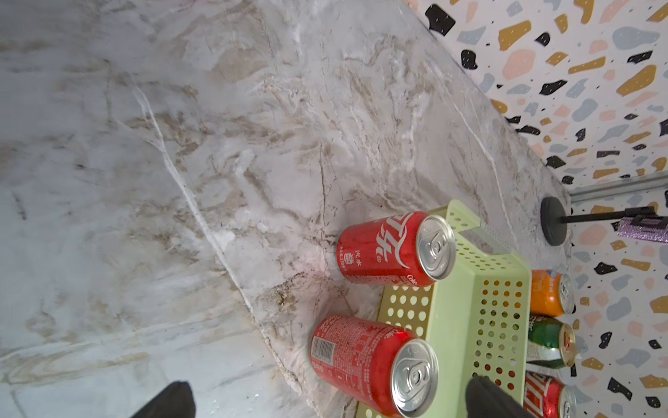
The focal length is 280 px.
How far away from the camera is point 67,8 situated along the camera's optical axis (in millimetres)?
220

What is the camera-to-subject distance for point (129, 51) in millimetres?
238

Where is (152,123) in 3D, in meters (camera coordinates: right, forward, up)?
(-0.151, 0.238, 0.065)

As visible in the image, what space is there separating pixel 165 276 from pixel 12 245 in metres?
0.090

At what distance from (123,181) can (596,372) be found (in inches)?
39.65

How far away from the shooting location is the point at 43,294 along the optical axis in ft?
0.597

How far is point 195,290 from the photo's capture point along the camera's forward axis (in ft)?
0.768

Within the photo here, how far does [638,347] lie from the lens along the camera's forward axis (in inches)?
25.28

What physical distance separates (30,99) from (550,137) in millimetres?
862

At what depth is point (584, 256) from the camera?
0.775 metres

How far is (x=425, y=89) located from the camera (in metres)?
0.469

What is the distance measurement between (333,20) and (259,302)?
33.1cm

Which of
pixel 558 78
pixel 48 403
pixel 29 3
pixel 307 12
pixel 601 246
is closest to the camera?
pixel 48 403

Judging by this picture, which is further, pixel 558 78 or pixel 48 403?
pixel 558 78

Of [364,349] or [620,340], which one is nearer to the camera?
[364,349]

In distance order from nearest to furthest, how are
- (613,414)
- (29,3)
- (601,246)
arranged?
(29,3), (613,414), (601,246)

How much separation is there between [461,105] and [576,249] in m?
0.591

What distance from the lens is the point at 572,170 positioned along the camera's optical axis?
0.759m

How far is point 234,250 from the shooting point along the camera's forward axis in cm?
25.8

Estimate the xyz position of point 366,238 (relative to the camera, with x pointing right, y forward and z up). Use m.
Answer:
(0.032, 0.281, -0.029)

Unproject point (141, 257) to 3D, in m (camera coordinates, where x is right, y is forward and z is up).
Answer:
(-0.151, 0.216, -0.036)

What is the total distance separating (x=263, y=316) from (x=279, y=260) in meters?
0.052

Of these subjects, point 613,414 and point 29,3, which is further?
point 613,414
